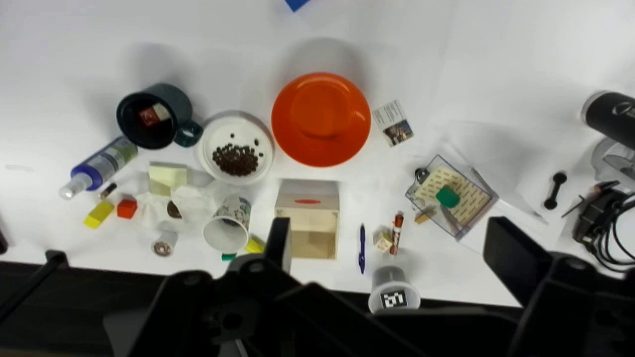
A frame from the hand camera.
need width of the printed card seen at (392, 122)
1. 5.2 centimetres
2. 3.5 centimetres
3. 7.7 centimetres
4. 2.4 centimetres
1

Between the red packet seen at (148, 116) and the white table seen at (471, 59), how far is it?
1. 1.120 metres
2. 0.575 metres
2

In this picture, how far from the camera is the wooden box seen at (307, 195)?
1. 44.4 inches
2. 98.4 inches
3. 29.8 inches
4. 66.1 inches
3

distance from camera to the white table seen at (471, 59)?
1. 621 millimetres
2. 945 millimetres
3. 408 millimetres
1

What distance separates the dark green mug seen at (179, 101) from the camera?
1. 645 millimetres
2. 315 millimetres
1

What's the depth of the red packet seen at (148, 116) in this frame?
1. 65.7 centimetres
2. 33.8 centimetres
1

